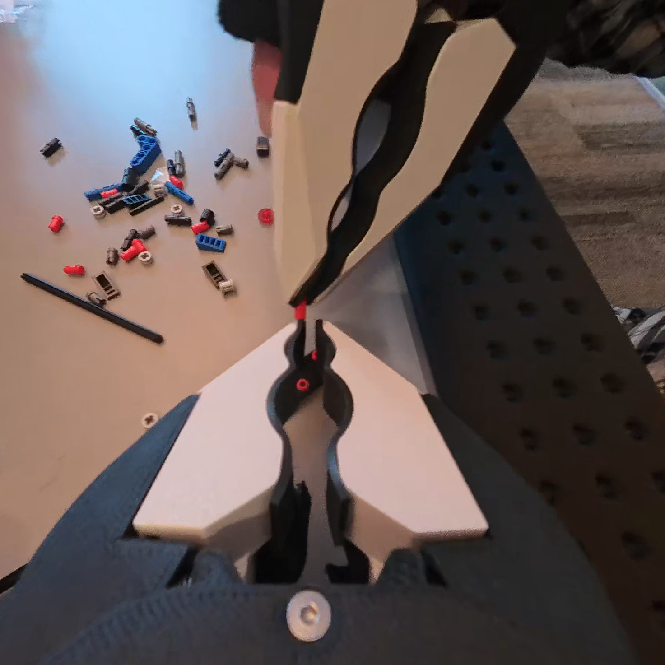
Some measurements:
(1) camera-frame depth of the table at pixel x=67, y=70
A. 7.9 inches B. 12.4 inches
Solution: B
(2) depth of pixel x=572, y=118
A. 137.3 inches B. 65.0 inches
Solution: B
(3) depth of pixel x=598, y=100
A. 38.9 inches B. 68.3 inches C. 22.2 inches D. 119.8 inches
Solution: B
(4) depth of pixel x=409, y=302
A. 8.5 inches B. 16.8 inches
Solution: A
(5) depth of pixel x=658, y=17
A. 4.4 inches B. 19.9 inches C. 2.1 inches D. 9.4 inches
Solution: D
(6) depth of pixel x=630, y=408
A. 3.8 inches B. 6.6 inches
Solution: B
